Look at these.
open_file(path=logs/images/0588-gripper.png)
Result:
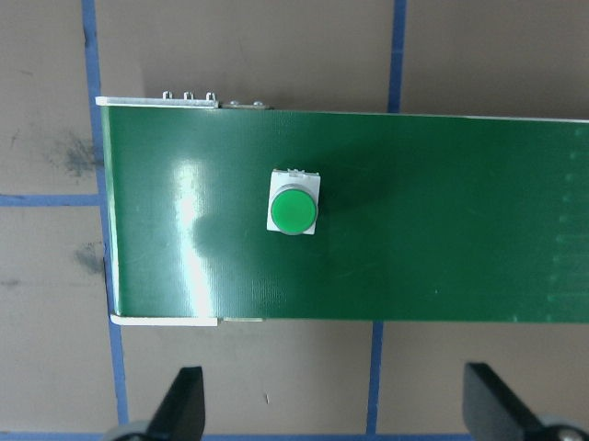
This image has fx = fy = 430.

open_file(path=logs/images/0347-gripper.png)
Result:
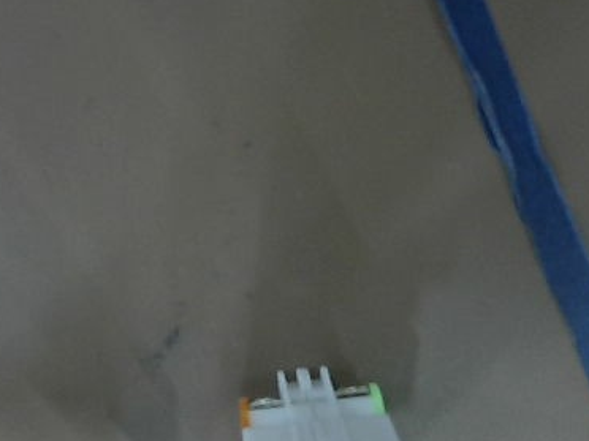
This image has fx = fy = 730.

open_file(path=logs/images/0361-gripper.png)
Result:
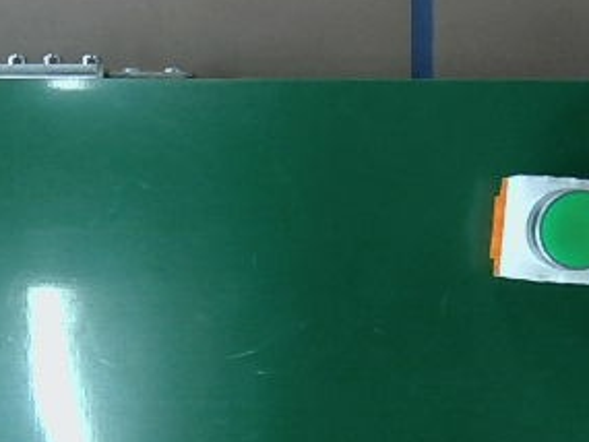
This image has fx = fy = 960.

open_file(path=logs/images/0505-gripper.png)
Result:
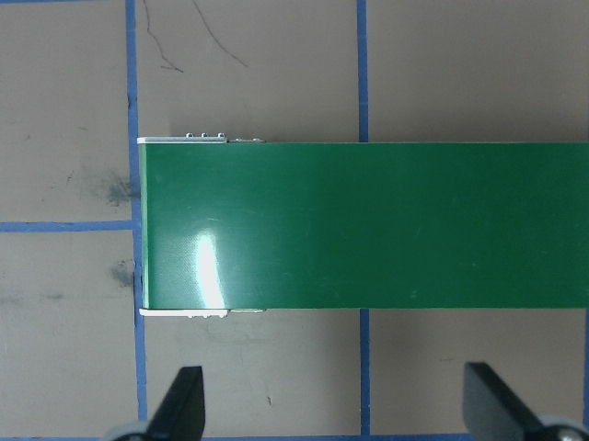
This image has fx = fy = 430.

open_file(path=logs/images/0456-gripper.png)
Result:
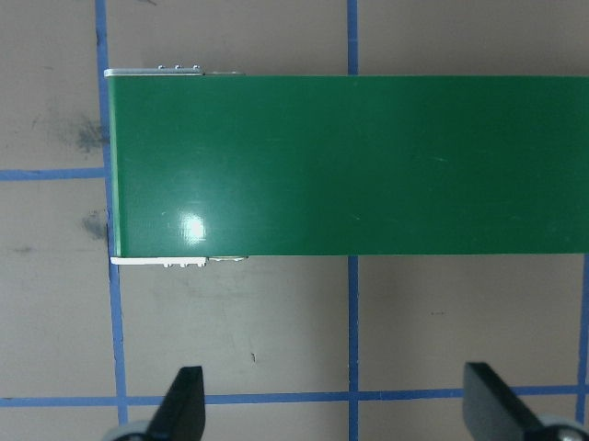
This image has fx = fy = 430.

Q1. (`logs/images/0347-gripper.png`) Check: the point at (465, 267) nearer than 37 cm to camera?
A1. yes

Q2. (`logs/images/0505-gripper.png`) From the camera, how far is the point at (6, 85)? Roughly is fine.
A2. 45 cm

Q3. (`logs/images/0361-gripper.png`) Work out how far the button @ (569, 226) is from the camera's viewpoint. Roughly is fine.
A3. 34 cm

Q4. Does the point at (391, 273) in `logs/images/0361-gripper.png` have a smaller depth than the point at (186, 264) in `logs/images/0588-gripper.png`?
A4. no

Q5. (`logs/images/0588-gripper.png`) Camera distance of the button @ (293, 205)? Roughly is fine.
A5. 24 cm

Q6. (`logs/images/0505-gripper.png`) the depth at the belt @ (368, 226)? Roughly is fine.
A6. 38 cm

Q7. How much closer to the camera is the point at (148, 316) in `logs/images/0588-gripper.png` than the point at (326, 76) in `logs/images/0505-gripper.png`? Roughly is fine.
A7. 14 cm

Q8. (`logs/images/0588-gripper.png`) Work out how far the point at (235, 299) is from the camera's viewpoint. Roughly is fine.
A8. 31 cm

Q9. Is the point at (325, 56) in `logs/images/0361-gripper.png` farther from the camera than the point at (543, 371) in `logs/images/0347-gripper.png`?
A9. yes

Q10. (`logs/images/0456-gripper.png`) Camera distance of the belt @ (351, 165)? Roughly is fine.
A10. 35 cm

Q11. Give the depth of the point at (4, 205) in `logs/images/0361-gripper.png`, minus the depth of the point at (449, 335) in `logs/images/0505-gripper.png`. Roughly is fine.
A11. -9 cm

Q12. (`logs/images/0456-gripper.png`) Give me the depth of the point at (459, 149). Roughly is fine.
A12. 35 cm

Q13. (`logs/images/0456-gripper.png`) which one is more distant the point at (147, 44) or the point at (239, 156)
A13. the point at (147, 44)

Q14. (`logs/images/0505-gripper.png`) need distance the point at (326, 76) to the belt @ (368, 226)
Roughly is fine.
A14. 17 cm

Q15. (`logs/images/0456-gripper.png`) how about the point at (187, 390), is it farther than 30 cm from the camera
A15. no

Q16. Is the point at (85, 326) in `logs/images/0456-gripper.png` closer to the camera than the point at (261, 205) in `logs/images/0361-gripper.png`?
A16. no

